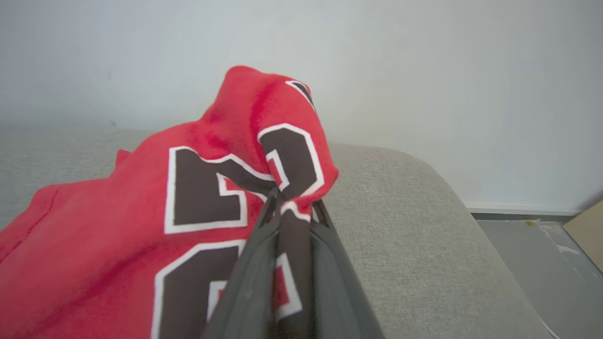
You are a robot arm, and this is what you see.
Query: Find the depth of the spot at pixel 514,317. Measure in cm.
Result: approximately 16.8cm
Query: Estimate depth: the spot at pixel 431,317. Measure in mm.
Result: approximately 157mm
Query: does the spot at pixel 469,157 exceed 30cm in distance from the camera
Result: yes
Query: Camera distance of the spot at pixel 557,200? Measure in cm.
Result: approximately 61.8cm
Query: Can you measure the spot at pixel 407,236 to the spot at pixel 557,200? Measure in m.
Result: approximately 0.755m
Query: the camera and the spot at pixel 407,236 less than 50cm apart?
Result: yes
